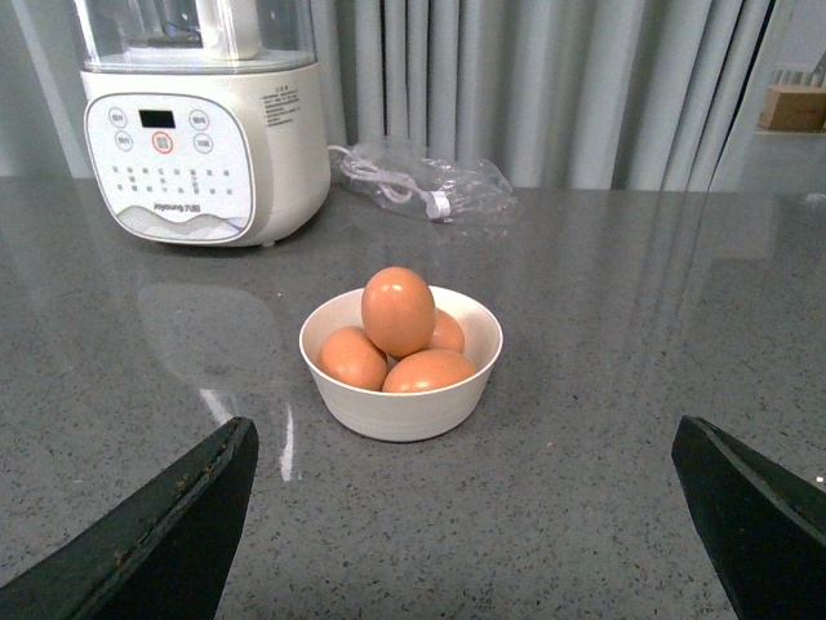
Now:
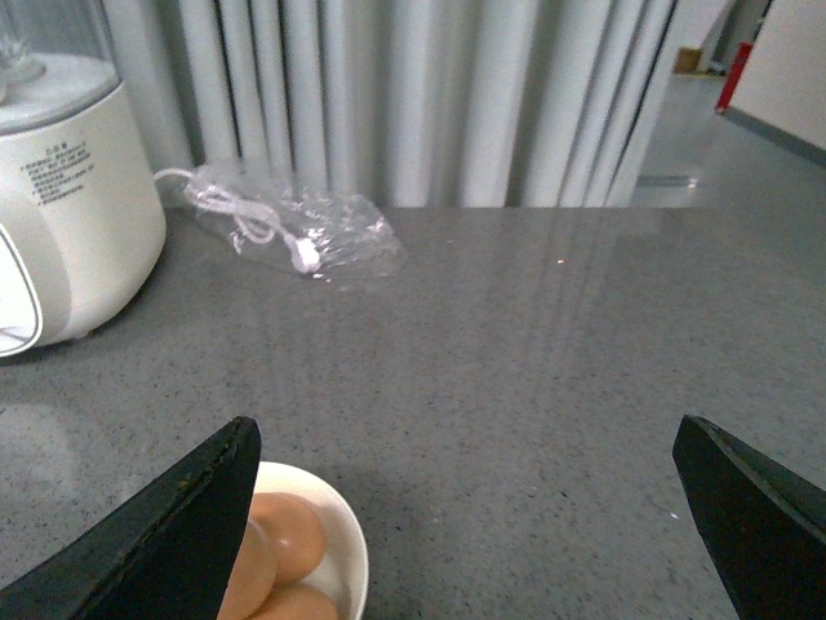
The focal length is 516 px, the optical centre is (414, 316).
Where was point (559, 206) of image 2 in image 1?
[664, 189]
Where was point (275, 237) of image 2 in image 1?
[412, 195]
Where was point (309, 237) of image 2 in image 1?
[442, 188]
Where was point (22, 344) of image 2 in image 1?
[238, 232]
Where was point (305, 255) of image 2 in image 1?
[438, 201]
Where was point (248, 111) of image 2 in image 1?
[397, 100]
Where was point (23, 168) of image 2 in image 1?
[262, 98]
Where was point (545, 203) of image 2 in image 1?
[649, 187]
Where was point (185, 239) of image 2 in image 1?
[339, 199]
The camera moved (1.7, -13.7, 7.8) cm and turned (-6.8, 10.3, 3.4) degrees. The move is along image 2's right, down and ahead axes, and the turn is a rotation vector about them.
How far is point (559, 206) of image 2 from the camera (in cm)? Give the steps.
Same point in image 1: (664, 189)
Lens distortion: small
Corrected for the turn = (664, 189) rotated by (6.8, -10.3, -3.4) degrees = (555, 121)
Disparity in y = 121 − 206 = -85 px
Pixels from centre = 121 − 316 = -195 px
Depth = (focal length × move down − pixels from centre × move ahead) / disparity = (516 × (-13.7) − (-195) × 7.8) / (-85) = (-7069.2 − (-1521)) / (-85) = -5548.2 / (-85) = 65.3 cm
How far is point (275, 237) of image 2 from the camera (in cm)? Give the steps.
Same point in image 1: (412, 195)
Lens distortion: small
Corrected for the turn = (412, 195) rotated by (6.8, -10.3, -3.4) degrees = (307, 128)
Disparity in y = 128 − 237 = -109 px
Pixels from centre = 128 − 316 = -188 px
Depth = (focal length × move down − pixels from centre × move ahead) / disparity = (516 × (-13.7) − (-188) × 7.8) / (-109) = (-7069.2 − (-1466.4)) / (-109) = -5602.8 / (-109) = 51.4 cm
